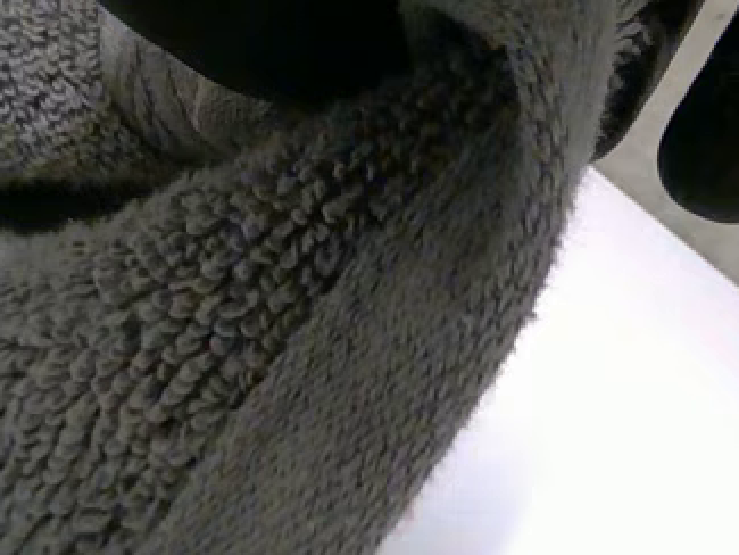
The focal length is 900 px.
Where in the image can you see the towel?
(189,415)

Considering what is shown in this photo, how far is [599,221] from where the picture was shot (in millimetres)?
571

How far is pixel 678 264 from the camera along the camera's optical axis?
580 mm

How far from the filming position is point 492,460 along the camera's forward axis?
0.38 metres

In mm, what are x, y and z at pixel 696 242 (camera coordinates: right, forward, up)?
(236, 627, 25)

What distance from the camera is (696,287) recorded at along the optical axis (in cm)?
57.1

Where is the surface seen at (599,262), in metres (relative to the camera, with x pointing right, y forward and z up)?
(0.138, 0.529, 0.009)

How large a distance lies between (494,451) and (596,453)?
2.36 inches

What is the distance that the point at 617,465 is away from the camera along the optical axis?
1.348 ft

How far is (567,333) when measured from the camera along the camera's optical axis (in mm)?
461

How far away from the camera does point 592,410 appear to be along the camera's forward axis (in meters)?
0.43

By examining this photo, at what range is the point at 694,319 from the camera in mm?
538
